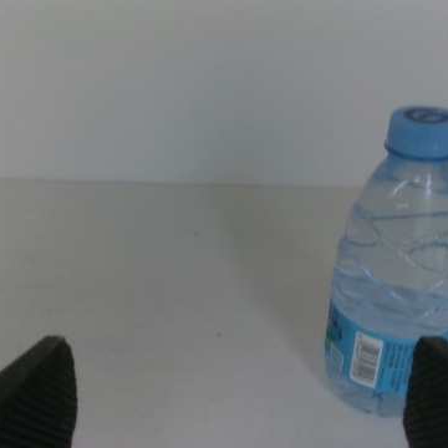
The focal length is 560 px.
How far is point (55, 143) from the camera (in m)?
0.552
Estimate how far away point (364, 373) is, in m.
0.288
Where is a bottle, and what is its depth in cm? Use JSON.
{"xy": [401, 286], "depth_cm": 26.3}
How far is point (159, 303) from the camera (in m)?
0.392
